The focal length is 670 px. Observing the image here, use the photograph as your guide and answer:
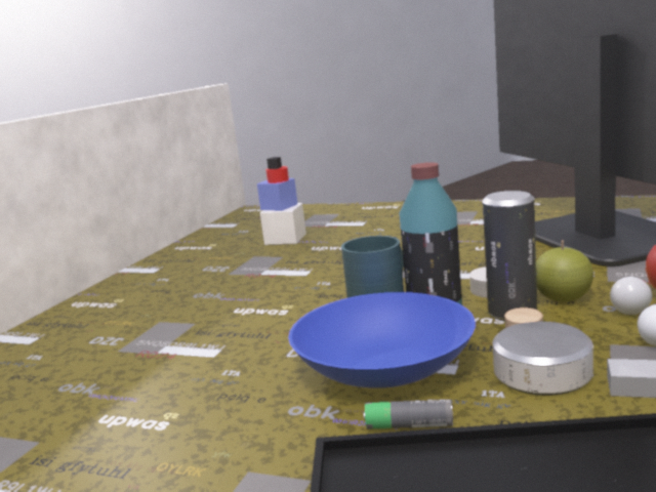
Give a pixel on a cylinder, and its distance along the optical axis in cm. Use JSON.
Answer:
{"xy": [278, 175], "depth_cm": 110.3}

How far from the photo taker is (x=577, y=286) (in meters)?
0.733

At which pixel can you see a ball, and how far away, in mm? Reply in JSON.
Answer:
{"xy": [630, 295], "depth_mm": 690}

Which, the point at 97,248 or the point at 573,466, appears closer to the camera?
the point at 573,466

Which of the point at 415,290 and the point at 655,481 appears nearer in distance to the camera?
the point at 655,481

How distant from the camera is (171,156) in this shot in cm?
121.4

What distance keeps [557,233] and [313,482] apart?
2.091ft

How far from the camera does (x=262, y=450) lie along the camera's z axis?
1.781 ft

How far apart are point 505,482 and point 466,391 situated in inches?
5.33

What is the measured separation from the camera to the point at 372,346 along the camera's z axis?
2.283ft

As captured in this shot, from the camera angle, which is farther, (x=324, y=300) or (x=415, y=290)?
(x=324, y=300)

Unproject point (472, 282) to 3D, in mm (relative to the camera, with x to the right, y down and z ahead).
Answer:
(174, 44, 814)

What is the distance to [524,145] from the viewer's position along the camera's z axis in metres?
1.117

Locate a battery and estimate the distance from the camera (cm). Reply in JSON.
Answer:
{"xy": [408, 414], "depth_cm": 54.0}

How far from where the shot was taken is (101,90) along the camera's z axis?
8.900 ft

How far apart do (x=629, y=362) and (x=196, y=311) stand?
517mm

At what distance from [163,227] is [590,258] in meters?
0.709

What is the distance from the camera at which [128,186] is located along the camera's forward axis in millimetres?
1103

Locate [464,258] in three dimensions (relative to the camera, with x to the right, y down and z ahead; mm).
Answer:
(192, 18, 948)

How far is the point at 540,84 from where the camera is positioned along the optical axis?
1042mm
